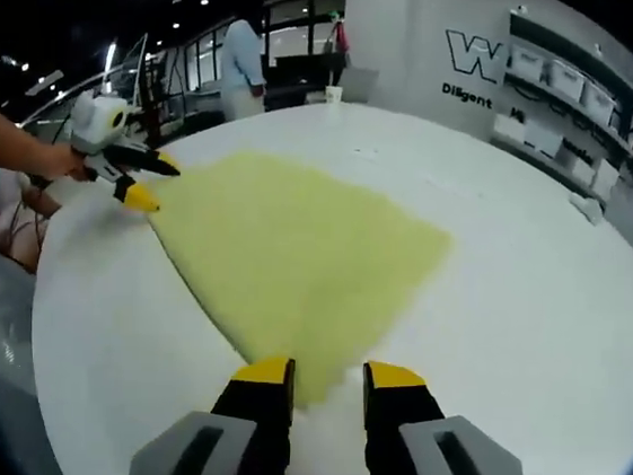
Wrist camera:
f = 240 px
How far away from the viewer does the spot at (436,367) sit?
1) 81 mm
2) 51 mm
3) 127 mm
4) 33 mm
3
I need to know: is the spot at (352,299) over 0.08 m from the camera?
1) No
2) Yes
2
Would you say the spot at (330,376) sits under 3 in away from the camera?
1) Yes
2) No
2
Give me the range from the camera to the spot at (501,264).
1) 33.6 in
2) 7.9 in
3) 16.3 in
2
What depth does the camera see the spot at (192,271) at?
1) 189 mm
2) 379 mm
1
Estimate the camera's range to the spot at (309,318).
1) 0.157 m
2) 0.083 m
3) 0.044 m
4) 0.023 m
1
